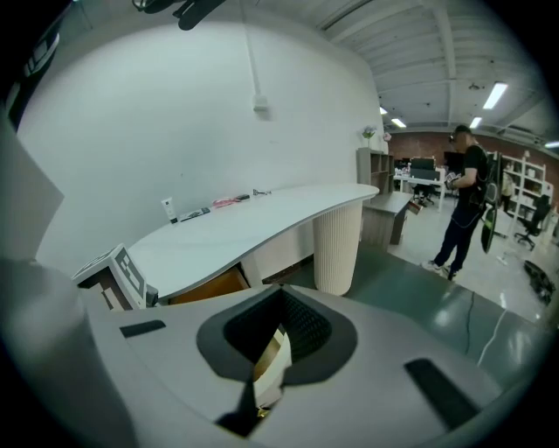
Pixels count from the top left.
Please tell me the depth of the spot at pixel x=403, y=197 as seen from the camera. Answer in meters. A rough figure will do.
1.31 meters.
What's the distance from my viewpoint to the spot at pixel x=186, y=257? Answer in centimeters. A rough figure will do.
25 centimeters.
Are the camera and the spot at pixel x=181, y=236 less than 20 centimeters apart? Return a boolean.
False
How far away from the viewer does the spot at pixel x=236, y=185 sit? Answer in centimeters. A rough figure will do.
74 centimeters.
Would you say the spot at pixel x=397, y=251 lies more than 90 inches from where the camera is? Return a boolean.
False
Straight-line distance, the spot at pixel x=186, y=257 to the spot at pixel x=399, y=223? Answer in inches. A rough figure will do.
81 inches.
